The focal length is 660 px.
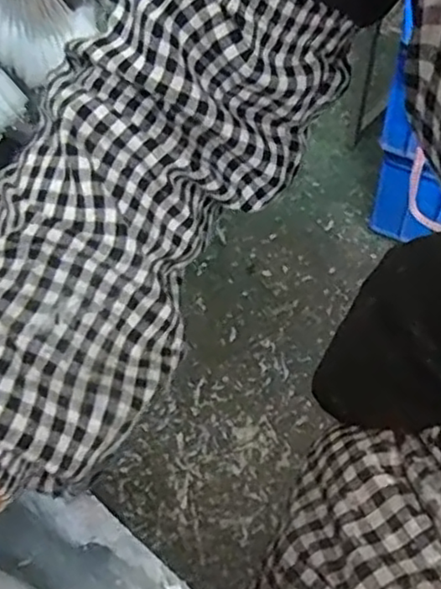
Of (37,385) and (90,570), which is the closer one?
(37,385)

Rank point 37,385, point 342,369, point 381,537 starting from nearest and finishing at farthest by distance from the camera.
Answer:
point 37,385 → point 381,537 → point 342,369

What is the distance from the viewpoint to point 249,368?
3.916ft

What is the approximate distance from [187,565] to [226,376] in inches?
13.07

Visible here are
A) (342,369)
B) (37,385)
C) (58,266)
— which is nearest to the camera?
(37,385)

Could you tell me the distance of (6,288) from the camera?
26.7 cm

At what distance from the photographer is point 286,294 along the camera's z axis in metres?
1.319

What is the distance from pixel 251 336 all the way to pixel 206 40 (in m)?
0.980

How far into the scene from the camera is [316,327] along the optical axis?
126.4 centimetres

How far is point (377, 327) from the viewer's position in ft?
1.532

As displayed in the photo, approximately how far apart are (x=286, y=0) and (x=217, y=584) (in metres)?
0.870

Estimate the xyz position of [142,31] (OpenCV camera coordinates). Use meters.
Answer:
(-0.034, -0.115, 0.285)

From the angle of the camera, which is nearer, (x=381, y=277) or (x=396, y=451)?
(x=396, y=451)

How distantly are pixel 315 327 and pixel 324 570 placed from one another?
0.901 m

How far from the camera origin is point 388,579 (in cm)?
35.4

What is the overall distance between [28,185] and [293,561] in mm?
266

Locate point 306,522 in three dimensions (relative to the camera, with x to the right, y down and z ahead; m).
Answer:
(0.053, 0.140, 0.411)

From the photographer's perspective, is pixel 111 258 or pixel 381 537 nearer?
pixel 111 258

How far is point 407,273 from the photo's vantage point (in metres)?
0.470

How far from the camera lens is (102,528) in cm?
30.8

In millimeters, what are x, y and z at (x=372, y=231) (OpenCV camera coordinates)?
(328, -136, 1425)

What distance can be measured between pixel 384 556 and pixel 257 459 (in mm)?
727

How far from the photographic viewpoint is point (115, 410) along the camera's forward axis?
0.272 m
